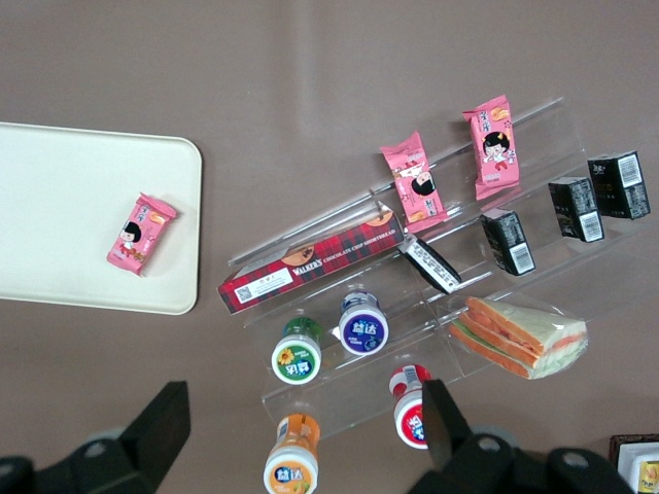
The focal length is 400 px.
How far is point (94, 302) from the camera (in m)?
0.614
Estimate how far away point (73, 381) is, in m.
0.639
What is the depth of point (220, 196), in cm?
59.0
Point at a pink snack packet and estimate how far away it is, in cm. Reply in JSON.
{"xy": [149, 216], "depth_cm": 55.9}
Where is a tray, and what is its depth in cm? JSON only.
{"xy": [72, 182], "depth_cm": 58.8}
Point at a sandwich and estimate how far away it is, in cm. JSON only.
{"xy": [533, 344], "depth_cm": 35.1}
